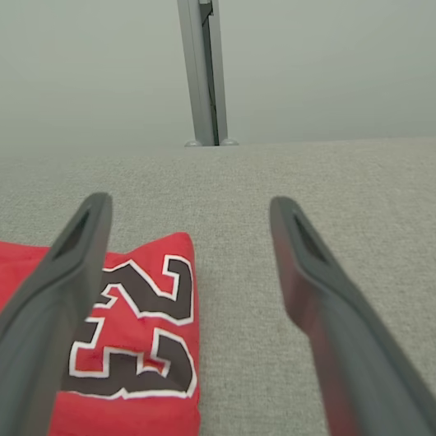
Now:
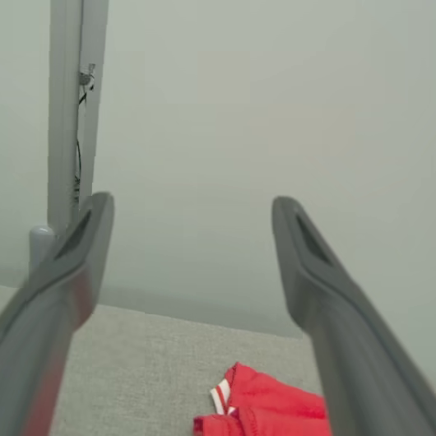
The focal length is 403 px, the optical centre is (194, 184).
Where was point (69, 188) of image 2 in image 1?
[206, 96]
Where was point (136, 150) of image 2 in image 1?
[255, 52]
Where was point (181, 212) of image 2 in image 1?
[300, 96]
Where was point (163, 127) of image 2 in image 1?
[272, 25]
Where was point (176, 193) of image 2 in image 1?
[293, 80]
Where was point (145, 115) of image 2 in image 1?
[256, 20]
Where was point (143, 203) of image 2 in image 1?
[268, 97]
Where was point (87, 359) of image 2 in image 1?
[275, 151]
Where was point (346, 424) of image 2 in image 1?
on the gripper
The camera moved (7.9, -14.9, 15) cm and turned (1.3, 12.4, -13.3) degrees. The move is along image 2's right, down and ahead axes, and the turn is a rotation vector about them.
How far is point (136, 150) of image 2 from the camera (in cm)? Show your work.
Same point in image 1: (255, 52)
Lens distortion: small
Corrected for the turn = (255, 52) rotated by (-1.3, -12.4, 13.3) degrees = (195, 71)
Parallax in y = 71 - 150 = -79 px
Pixels from centre = 71 - 184 = -113 px
Depth = (focal length · move down - pixels from centre · move ahead) / parallax = (403 · (-14.9) - (-113) · 15) / (-79) = (-6004.7 - (-1695)) / (-79) = -4309.7 / (-79) = 54.6 cm
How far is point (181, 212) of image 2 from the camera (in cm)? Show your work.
Same point in image 1: (300, 96)
Lens distortion: small
Corrected for the turn = (300, 96) rotated by (-1.3, -12.4, 13.3) degrees = (226, 124)
Parallax in y = 124 - 212 = -88 px
Pixels from centre = 124 - 184 = -60 px
Depth = (focal length · move down - pixels from centre · move ahead) / parallax = (403 · (-14.9) - (-60) · 15) / (-88) = (-6004.7 - (-900)) / (-88) = -5104.7 / (-88) = 58.0 cm
